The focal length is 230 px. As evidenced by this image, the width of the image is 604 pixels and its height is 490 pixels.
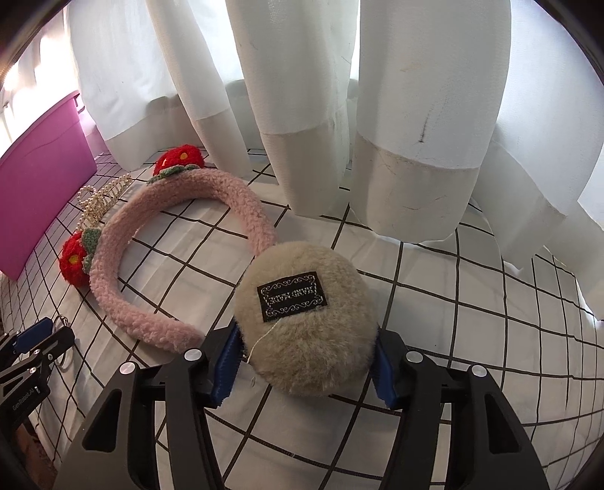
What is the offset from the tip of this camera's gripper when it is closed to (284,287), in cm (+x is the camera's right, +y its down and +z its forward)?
(-0.8, -2.5, -4.1)

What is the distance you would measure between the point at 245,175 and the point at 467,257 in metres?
0.206

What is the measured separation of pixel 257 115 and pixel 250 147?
0.140 metres

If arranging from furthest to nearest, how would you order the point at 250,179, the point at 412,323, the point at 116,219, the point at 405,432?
the point at 250,179 > the point at 116,219 > the point at 412,323 > the point at 405,432

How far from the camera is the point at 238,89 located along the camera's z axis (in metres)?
0.194

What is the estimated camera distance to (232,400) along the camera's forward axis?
0.102m

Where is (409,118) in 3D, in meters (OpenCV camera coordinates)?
(0.050, -0.066, 0.087)

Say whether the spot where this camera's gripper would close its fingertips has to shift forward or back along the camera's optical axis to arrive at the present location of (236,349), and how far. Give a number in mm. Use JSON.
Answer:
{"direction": "back", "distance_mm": 41}

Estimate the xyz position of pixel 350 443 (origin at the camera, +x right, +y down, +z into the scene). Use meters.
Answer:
(0.023, 0.092, 0.086)

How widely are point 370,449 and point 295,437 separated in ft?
0.126

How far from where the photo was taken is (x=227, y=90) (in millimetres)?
194

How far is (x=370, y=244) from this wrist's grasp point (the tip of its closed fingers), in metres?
0.070

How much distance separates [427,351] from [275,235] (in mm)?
113

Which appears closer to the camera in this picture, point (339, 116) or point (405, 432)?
point (405, 432)

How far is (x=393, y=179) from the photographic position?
11.7cm

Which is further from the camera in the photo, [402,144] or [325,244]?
[325,244]

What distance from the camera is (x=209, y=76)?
130 mm

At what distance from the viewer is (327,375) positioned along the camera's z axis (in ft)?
0.237

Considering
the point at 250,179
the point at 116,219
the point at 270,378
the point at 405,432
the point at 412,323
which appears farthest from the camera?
the point at 250,179

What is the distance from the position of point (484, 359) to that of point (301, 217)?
0.165 metres

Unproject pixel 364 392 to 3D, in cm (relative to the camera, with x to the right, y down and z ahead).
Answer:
(3.1, 6.9, 10.2)

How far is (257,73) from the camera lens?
0.315 feet

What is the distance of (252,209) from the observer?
0.490 feet

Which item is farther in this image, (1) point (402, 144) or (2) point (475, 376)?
(1) point (402, 144)

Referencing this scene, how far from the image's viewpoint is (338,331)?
0.076 meters

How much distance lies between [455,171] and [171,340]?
0.175 metres

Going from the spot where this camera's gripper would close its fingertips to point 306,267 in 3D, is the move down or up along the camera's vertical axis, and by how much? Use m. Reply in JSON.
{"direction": "up", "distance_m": 0.032}
